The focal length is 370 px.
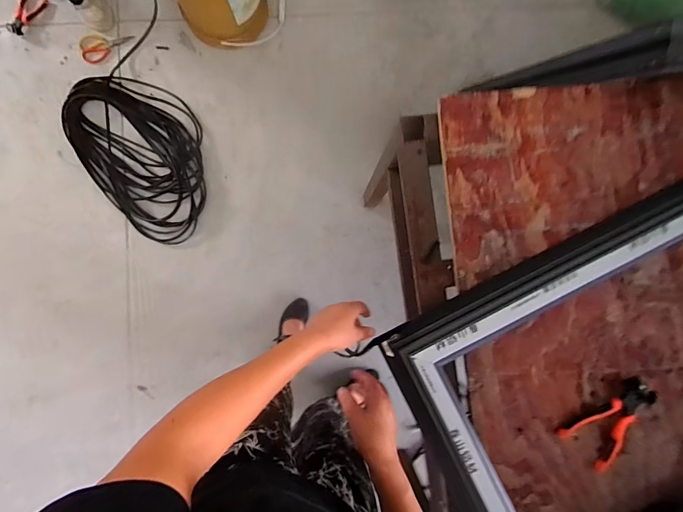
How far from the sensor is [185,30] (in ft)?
4.51

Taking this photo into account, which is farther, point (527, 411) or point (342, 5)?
point (342, 5)

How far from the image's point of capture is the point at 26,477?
131.0 centimetres

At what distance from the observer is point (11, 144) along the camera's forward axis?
134.5cm

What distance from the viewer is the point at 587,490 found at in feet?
2.08

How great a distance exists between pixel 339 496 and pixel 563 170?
64.8 centimetres

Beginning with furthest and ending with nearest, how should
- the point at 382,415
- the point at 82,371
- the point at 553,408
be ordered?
the point at 82,371
the point at 553,408
the point at 382,415

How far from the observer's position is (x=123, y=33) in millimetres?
1369

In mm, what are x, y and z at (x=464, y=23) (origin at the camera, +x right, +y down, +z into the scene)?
(478, -904, 1448)

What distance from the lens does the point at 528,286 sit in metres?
0.57

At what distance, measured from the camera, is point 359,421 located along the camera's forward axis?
1.714 feet

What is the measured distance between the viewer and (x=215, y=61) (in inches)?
54.35

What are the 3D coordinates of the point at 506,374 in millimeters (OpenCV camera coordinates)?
(283, 203, 641)

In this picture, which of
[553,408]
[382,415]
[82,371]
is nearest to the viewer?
[382,415]

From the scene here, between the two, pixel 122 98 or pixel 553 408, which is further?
pixel 122 98

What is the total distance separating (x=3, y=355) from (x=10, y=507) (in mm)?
519

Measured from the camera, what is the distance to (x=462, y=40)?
145.0 cm

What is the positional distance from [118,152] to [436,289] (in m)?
1.26

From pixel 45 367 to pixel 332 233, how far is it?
111.5 centimetres

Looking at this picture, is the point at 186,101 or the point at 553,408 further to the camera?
the point at 186,101

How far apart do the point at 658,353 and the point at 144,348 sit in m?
1.44

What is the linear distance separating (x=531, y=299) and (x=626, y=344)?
0.25m

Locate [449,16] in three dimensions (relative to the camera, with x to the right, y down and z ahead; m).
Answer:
(0.418, -0.933, 1.449)
